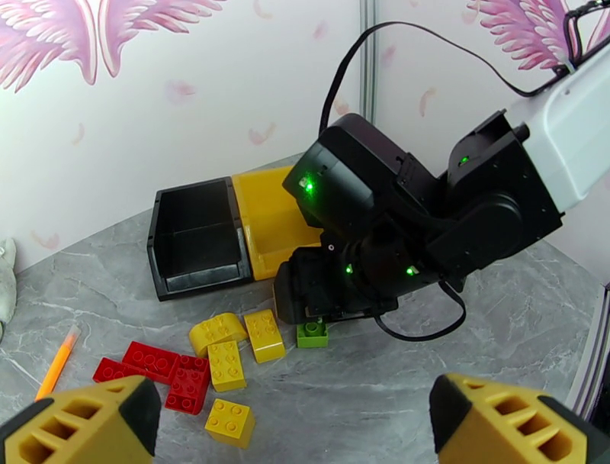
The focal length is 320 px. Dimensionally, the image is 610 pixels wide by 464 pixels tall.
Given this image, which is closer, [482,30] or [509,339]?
[509,339]

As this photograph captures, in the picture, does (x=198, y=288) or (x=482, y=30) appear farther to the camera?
(x=482, y=30)

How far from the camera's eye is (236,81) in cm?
55.6

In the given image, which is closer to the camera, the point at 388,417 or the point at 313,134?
the point at 388,417

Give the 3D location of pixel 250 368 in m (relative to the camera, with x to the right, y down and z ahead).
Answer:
(-0.047, 0.134, 0.311)

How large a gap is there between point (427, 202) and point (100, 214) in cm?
55.1

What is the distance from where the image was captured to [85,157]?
44.7cm

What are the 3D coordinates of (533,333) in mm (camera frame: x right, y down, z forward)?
(305, 121, 307)

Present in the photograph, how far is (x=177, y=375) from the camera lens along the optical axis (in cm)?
28.3

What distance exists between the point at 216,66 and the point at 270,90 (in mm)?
131

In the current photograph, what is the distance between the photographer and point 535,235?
0.140 metres

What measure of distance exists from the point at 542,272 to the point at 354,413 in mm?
374

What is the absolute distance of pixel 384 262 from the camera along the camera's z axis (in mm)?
215

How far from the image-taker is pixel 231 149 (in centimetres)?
62.4

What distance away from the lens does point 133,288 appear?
405mm

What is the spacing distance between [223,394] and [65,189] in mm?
441

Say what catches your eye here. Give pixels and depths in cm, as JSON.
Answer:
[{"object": "yellow bricks", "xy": [232, 349], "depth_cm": 31.0}, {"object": "black bin", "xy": [194, 236], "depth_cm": 49.0}, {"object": "red bricks", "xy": [157, 366], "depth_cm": 28.6}]

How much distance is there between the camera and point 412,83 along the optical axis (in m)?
0.639
